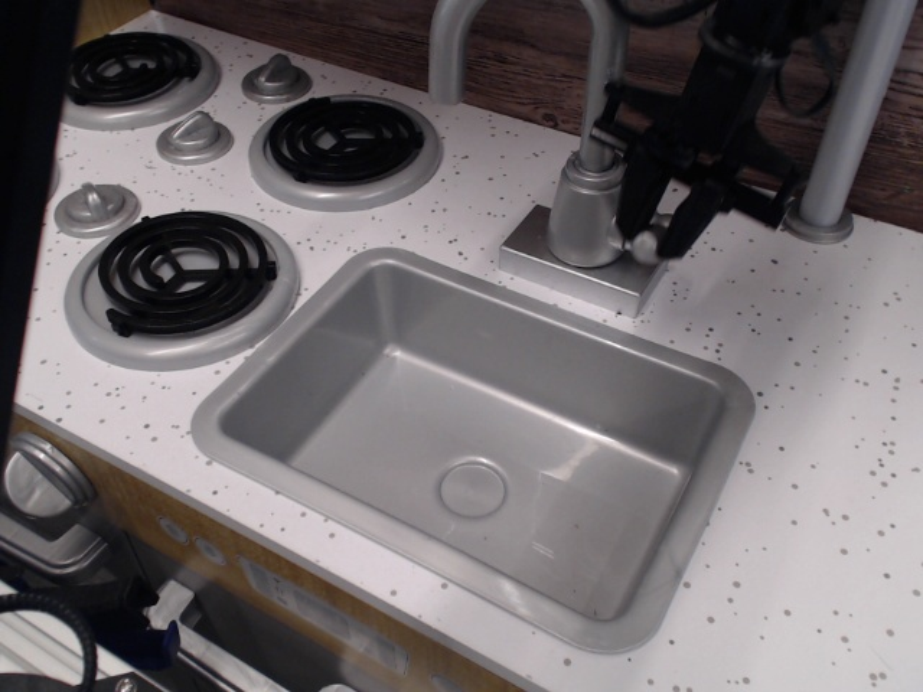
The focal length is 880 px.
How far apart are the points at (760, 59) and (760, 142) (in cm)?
5.3
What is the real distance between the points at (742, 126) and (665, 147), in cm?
3.7
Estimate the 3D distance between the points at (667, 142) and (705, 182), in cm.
2.9
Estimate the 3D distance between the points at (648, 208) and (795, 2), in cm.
12.4
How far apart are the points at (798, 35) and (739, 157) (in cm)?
5.7
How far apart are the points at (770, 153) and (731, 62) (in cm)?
5.7
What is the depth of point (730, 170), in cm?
40.6
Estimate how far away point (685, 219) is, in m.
0.42
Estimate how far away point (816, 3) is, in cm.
34.6
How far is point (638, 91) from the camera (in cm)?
41.9
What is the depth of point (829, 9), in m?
0.36
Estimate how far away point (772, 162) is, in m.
0.40
